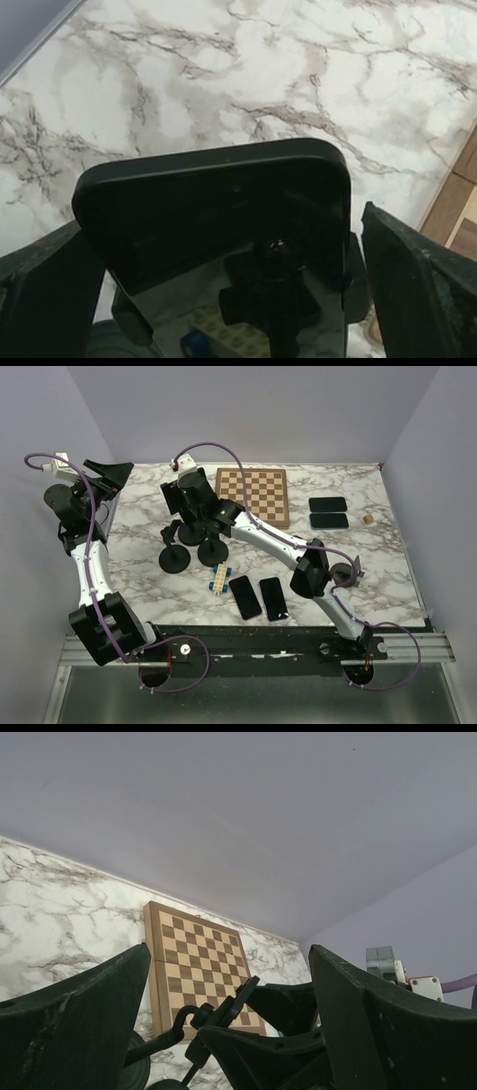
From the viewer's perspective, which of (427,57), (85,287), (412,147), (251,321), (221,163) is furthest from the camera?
(427,57)

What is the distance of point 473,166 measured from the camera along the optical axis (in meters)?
0.36

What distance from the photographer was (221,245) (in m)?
0.13

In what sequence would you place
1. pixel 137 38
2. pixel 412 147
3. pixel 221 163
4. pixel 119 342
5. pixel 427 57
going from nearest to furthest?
pixel 221 163, pixel 119 342, pixel 412 147, pixel 427 57, pixel 137 38

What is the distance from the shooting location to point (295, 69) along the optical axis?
1.435ft

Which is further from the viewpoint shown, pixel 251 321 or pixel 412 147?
pixel 412 147

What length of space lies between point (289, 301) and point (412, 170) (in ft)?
0.93

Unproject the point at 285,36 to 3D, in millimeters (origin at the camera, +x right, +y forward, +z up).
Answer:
(46, 453, 141)

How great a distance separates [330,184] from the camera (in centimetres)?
11.5

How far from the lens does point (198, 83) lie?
1.438ft

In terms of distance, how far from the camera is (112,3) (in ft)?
1.58

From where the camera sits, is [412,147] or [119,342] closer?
[119,342]

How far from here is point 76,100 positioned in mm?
440

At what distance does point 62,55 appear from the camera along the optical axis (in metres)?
0.46

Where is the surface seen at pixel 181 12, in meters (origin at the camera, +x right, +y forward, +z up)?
(-0.058, 0.471, 0.170)

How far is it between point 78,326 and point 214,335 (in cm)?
5.1

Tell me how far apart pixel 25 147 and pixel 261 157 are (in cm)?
37.2

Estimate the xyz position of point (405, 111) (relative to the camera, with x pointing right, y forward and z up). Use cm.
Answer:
(15.1, 41.5, 6.1)

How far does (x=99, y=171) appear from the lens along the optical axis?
119 mm

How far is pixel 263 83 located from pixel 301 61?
0.04 metres

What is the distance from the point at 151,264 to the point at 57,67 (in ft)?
1.24

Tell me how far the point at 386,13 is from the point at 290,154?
1.324 feet
